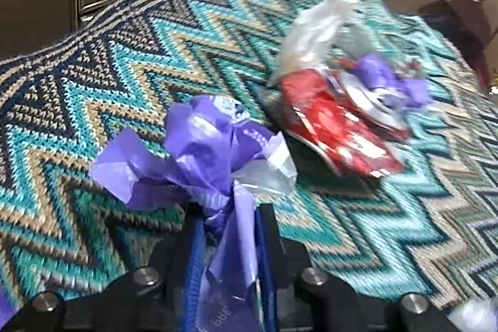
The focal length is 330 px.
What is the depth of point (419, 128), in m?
0.263
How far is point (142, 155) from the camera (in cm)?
12.4
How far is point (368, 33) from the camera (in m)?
0.327
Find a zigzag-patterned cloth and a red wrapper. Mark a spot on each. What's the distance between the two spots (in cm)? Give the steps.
Zigzag-patterned cloth: at (469, 221), depth: about 21.7 cm
Red wrapper: at (315, 118), depth: about 19.1 cm
Difference across the image: about 17.0 cm
Depth difference = 21.7 - 19.1 = 2.6 cm
Straight-line distance = sqrt(difference across the image^2 + depth difference^2) = sqrt(17.0^2 + 2.6^2) = 17.2 cm
